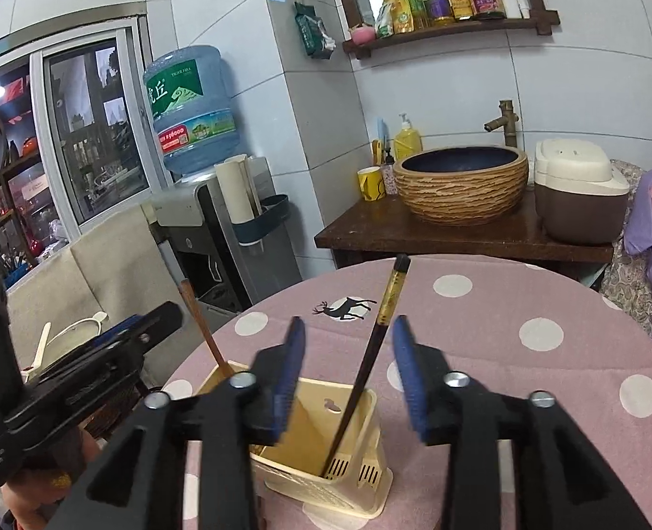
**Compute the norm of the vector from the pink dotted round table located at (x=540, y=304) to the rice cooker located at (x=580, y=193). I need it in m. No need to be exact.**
Close to 0.24 m.

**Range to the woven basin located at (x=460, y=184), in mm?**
About 583 mm.

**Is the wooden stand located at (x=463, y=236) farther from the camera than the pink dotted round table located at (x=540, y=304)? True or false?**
True

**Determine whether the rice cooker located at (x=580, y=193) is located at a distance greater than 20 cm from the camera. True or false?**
True

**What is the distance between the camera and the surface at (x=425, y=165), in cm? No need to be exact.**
The surface at (x=425, y=165) sits about 85 cm away.

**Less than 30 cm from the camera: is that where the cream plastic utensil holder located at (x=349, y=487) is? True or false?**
True

